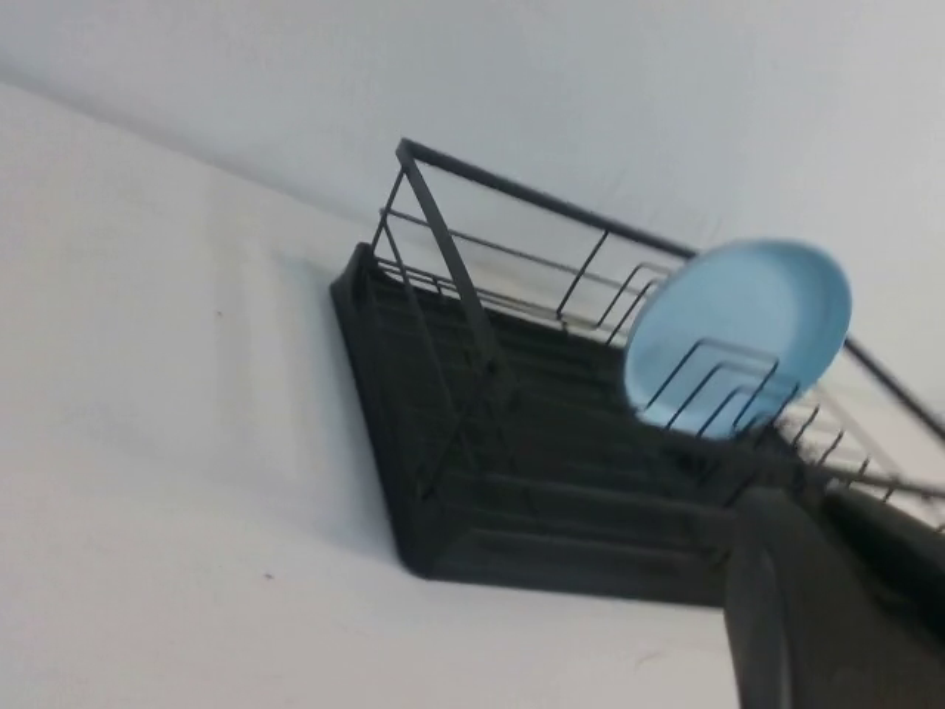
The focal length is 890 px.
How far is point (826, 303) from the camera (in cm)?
67.9
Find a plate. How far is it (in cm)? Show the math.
Pixel: (739, 333)
Endpoints: (638, 414), (830, 259)
Size in the image = √((830 − 638)² + (414 − 259)²) = 247 px
True size ≈ 17.8 cm
Depth = focal length × true size ÷ size in the image = 890 × 17.8 ÷ 247 = 64.1 cm
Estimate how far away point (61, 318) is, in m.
0.492
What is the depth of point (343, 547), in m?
0.457
